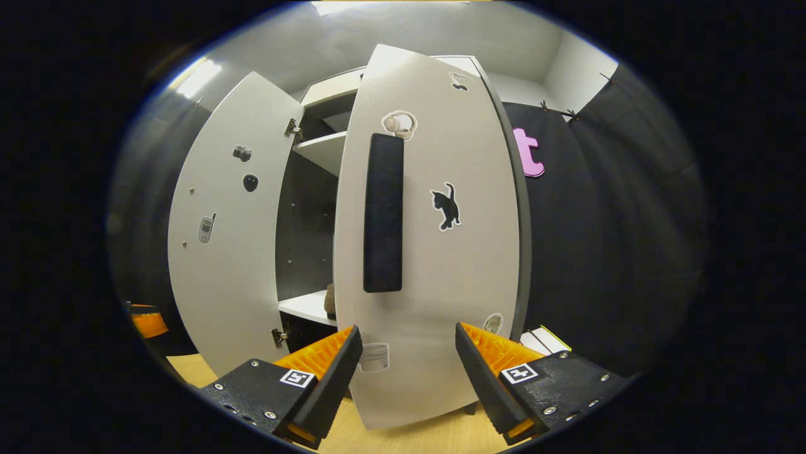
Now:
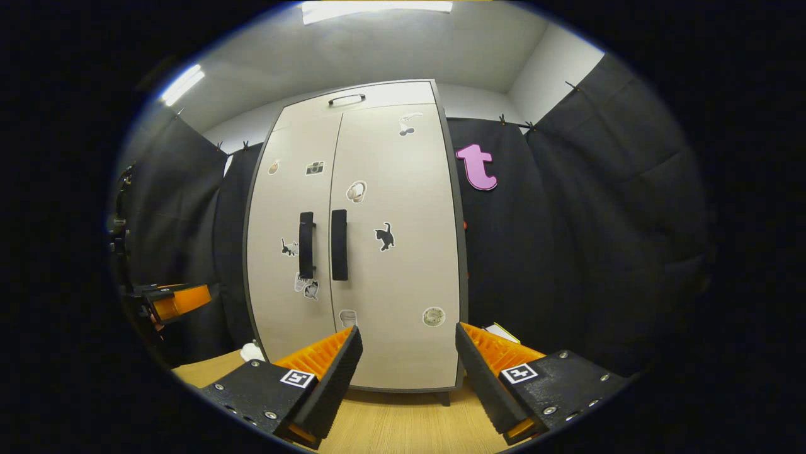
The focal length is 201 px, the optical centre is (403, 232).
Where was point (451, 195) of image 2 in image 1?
[511, 168]
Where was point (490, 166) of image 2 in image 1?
[536, 151]
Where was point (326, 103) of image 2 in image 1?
[358, 77]
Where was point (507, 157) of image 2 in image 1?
[552, 144]
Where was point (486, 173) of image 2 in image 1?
[533, 158]
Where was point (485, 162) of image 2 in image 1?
[531, 148]
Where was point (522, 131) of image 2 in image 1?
[565, 119]
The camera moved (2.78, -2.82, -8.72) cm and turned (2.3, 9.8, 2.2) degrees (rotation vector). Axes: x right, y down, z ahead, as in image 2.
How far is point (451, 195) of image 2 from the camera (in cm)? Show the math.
Match in image 1: (511, 168)
Lens distortion: too large to triangulate
Depth by eye ≈ 39.5 cm
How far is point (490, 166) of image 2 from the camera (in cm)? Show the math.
Match in image 1: (536, 151)
Lens distortion: too large to triangulate
Depth by eye ≈ 91.2 cm
